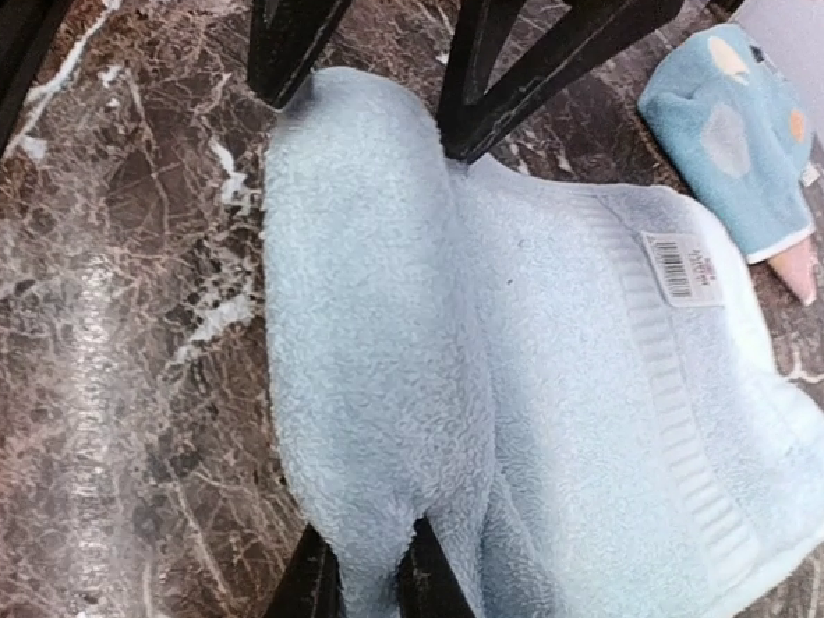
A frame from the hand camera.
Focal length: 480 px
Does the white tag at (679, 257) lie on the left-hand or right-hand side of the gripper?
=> right
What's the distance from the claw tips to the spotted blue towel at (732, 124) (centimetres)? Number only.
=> 27.5
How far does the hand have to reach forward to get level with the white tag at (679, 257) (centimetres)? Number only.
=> 8.9
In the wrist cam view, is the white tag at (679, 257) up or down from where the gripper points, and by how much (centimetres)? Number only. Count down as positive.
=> -3.1
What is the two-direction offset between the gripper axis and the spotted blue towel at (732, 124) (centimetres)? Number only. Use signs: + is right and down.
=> (20.6, -8.5)
